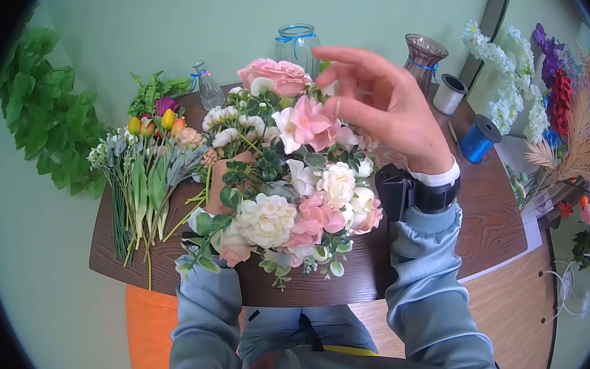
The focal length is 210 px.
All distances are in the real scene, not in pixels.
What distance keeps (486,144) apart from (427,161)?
1.281ft

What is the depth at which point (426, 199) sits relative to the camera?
0.644 ft

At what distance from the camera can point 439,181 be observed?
17.6 centimetres

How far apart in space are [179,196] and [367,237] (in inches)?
15.38

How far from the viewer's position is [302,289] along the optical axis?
321mm

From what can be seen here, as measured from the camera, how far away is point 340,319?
0.445m

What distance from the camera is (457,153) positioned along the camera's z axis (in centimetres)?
42.2

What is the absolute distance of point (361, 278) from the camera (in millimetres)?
325

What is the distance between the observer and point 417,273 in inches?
9.04

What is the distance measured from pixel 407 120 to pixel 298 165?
10.2 cm

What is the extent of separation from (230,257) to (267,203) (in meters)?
0.065

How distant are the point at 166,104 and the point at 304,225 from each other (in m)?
0.488

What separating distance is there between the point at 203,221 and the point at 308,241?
0.094 metres

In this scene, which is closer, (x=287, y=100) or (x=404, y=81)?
(x=404, y=81)

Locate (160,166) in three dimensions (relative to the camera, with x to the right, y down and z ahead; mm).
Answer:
(-312, -42, 421)

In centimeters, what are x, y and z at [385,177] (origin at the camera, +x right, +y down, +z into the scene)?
(9.4, -0.8, 20.9)

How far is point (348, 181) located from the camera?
0.592 ft

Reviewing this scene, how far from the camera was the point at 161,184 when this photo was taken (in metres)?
0.391

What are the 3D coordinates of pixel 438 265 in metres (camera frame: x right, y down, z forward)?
(0.185, 0.107, 0.218)
